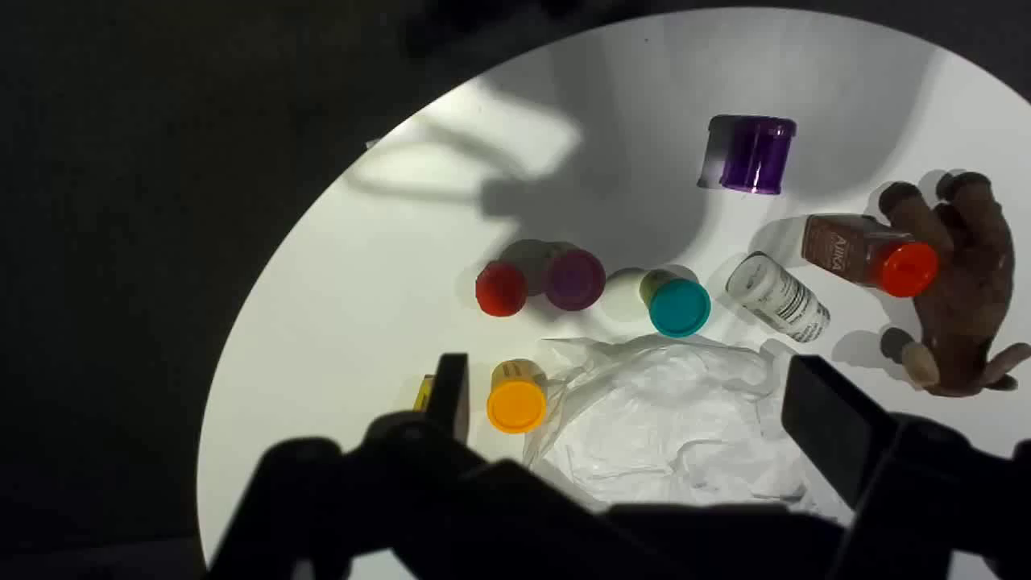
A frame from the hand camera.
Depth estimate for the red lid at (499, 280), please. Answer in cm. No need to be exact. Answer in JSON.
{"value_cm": 49}
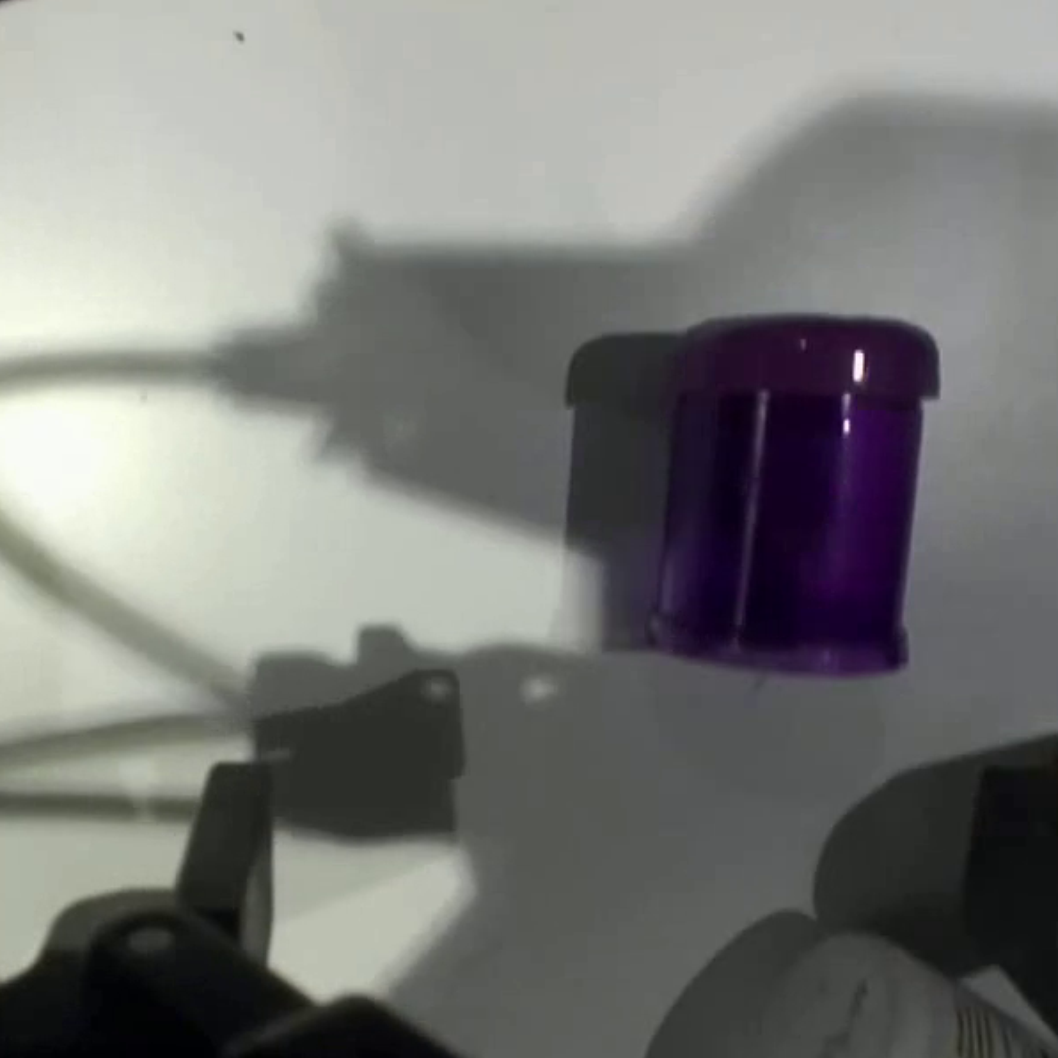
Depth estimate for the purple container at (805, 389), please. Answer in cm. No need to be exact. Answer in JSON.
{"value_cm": 22}
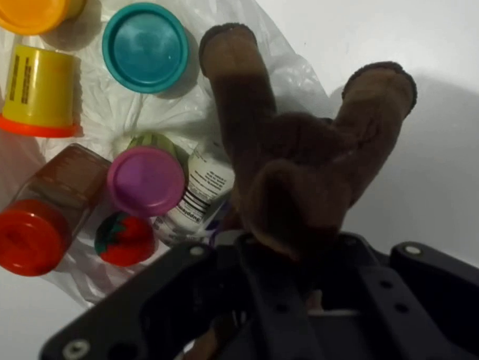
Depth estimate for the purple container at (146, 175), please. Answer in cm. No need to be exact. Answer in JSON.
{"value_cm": 26}
